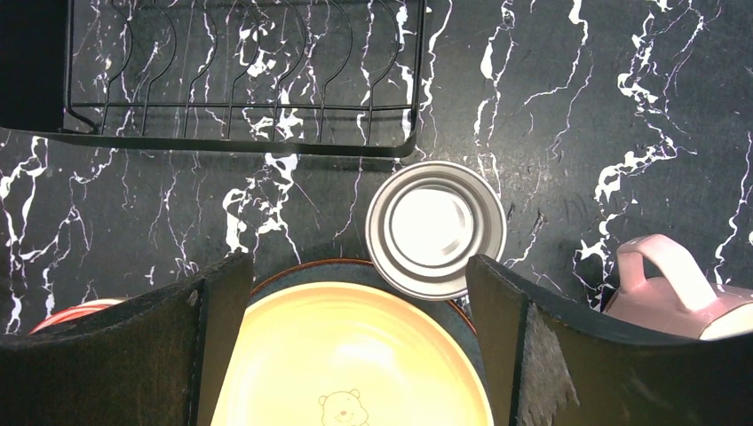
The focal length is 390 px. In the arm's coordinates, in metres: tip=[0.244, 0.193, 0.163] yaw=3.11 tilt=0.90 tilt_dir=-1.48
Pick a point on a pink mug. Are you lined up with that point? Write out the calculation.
Pink mug: pixel (678, 305)
Spot straight below the gripper: (381, 249)
Gap right in the picture ~ 0.152 m
Gap up in the picture ~ -0.028 m
Picture right, in the arm's axes = (cos(yaw), sin(yaw)) = (cos(3.11), sin(3.11)) = (-1.000, 0.032)
Picture up, in the arm's axes = (-sin(yaw), cos(yaw)) = (-0.032, -1.000)
Move = gap right * picture right + gap up * picture up = 0.152 * (-1.000, 0.032) + (-0.028) * (-0.032, -1.000) = (-0.151, 0.033) m
Target = tip + move = (0.244, 0.193) + (-0.151, 0.033) = (0.093, 0.226) m
Distance to move = sqrt((-0.151)**2 + 0.033**2) = 0.155 m
Lined up (within 0.02 m)? 0.155 >= 0.02, so no
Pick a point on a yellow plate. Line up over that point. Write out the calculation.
Yellow plate: pixel (346, 359)
Spot straight below the gripper: (381, 249)
Gap right in the picture ~ -0.030 m
Gap up in the picture ~ -0.078 m
Picture right, in the arm's axes = (cos(yaw), sin(yaw)) = (cos(3.11), sin(3.11)) = (-1.000, 0.032)
Picture up, in the arm's axes = (-sin(yaw), cos(yaw)) = (-0.032, -1.000)
Move = gap right * picture right + gap up * picture up = -0.030 * (-1.000, 0.032) + (-0.078) * (-0.032, -1.000) = (0.032, 0.077) m
Target = tip + move = (0.244, 0.193) + (0.032, 0.077) = (0.276, 0.270) m
Distance to move = sqrt(0.032**2 + 0.077**2) = 0.083 m
Lined up to begin with (within 0.02 m)? 0.083 >= 0.02, so no
